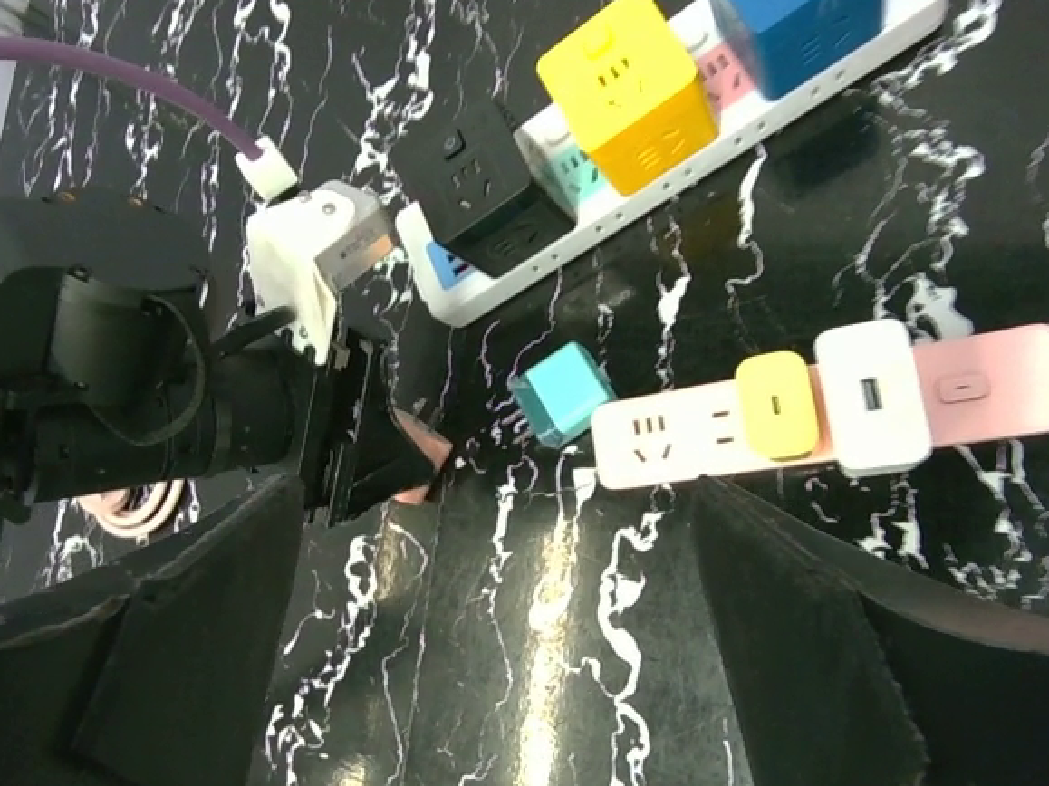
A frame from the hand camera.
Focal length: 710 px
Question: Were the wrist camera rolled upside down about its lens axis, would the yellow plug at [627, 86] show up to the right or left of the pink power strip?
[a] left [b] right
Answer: b

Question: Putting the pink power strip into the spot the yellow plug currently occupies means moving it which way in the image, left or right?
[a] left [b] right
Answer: a

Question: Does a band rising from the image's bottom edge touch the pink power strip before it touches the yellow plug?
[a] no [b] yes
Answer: b

